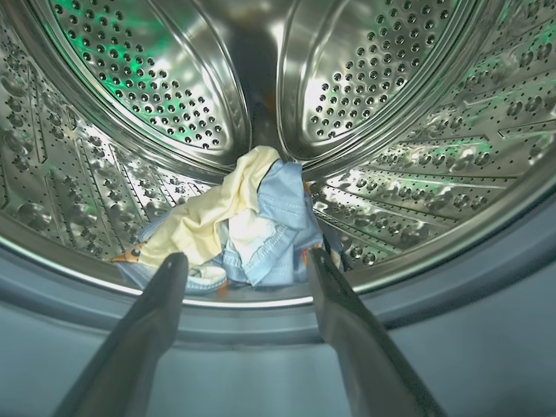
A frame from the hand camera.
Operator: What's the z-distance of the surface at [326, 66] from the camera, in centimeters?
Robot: Depth: 37.9 cm.
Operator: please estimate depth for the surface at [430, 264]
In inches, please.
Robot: Its depth is about 7.2 in.
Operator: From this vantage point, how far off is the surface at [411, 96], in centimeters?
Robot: Somewhere near 38.5 cm.
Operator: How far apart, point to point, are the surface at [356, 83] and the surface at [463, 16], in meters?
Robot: Best guess: 0.127 m.
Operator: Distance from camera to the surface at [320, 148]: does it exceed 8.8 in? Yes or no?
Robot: yes
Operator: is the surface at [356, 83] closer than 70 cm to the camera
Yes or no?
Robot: yes
